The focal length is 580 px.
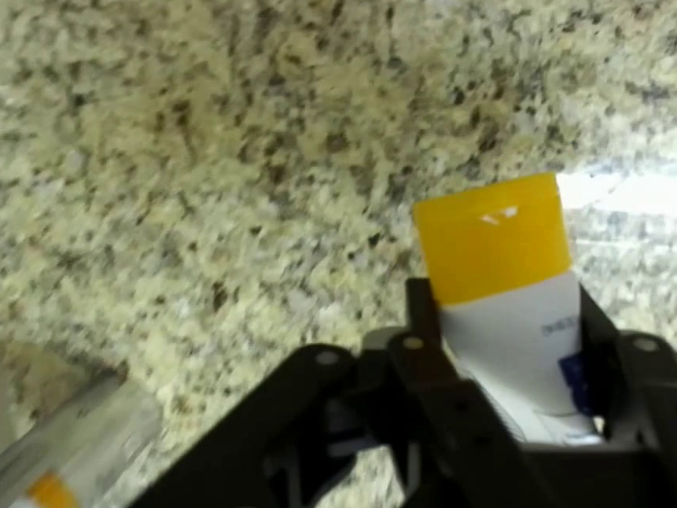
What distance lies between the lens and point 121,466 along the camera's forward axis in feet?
1.109

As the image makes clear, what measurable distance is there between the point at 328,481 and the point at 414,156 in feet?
0.591

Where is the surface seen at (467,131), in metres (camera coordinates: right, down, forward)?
(0.059, -0.056, 0.258)

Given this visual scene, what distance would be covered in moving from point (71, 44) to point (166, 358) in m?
0.176

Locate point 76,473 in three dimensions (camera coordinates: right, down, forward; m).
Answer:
(-0.130, 0.110, 0.303)

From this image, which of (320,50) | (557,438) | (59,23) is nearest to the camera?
(557,438)

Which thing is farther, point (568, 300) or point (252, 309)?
point (252, 309)

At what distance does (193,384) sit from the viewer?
35.2 cm

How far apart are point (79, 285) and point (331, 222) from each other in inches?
6.27

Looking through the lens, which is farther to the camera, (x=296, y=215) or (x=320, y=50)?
(x=296, y=215)

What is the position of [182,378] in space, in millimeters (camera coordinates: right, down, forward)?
(-92, 74, 353)

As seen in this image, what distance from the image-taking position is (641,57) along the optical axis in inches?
8.97

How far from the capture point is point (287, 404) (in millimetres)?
106

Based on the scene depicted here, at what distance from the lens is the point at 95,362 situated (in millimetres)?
366

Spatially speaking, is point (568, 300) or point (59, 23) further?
point (59, 23)

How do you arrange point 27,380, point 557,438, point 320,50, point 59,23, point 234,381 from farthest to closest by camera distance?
point 27,380
point 234,381
point 59,23
point 320,50
point 557,438

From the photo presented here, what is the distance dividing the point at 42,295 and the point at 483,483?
13.48 inches

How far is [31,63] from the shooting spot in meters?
0.308

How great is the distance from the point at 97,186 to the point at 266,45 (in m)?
0.124

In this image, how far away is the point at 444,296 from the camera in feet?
0.485

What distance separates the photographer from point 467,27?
243 mm

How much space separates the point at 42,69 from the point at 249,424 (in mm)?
275

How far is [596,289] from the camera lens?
267mm
